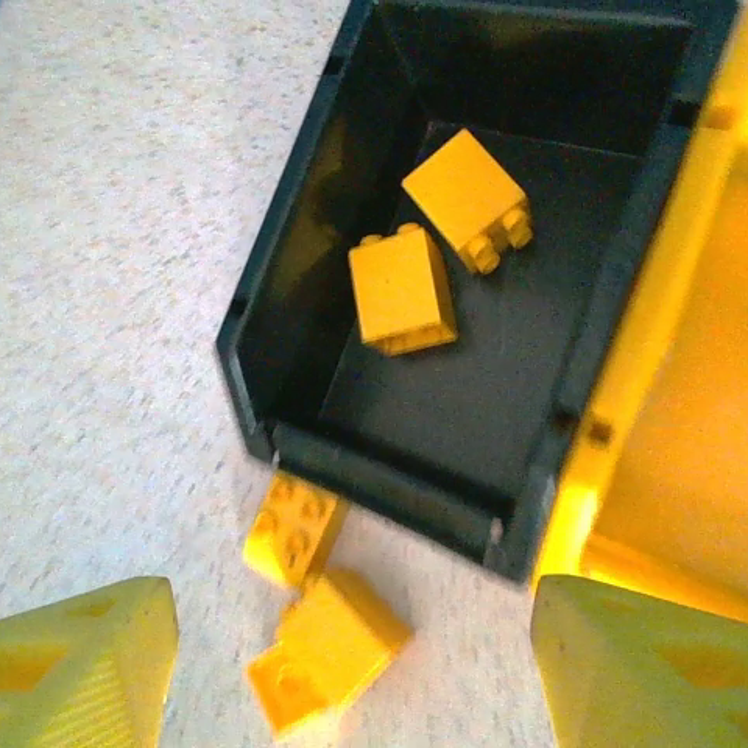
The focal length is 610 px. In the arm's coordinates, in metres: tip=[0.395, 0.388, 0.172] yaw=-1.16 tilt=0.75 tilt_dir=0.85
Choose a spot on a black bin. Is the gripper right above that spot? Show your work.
Black bin: at (295, 295)
Going straight down, the gripper lands at: (486, 550)
Error right in the picture ≈ -0.063 m
Error up in the picture ≈ 0.093 m
Picture right, in the arm's axes = (cos(yaw), sin(yaw)) = (cos(-1.16), sin(-1.16)) = (0.399, -0.917)
Picture up, in the arm's axes = (-sin(yaw), cos(yaw)) = (0.917, 0.399)
Move = error right × picture right + error up × picture up = -0.063 × (0.399, -0.917) + 0.093 × (0.917, 0.399) = (0.060, 0.095) m
Target = tip + move = (0.395, 0.388) + (0.060, 0.095) = (0.455, 0.483) m
Length of the move = √(0.060² + 0.095²) = 0.112 m
Lined up (within 0.02 m)? 0.112 ≥ 0.02, so no
